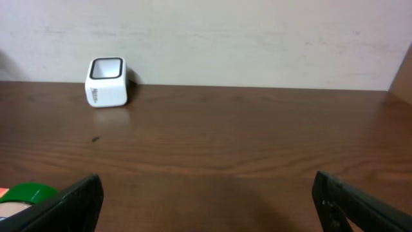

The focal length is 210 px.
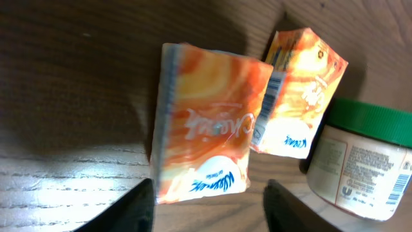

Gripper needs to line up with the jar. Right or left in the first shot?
left
